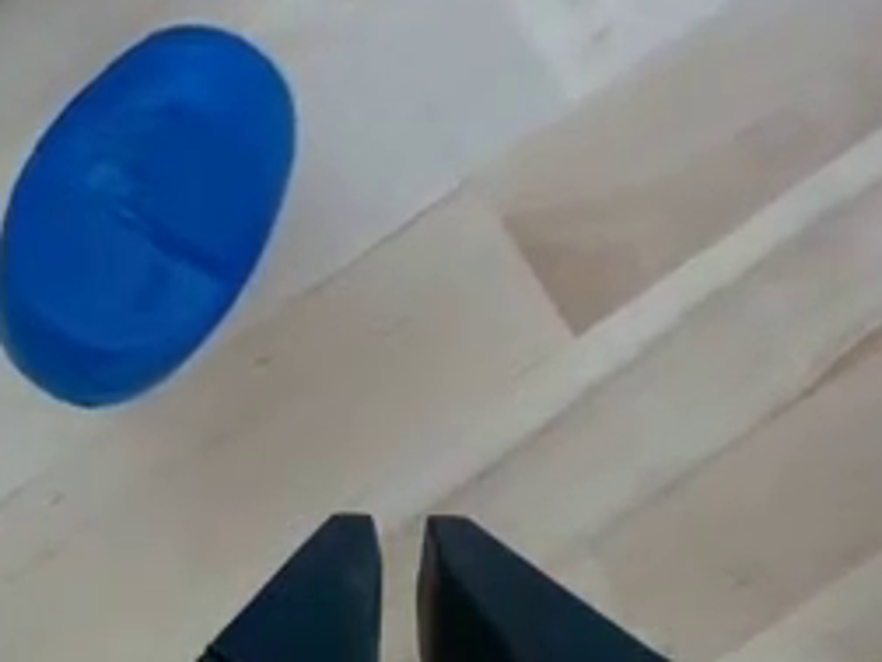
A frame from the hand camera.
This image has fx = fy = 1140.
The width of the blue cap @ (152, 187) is 4 cm.
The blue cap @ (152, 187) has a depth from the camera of 18 cm.
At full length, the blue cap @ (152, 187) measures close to 7 cm.
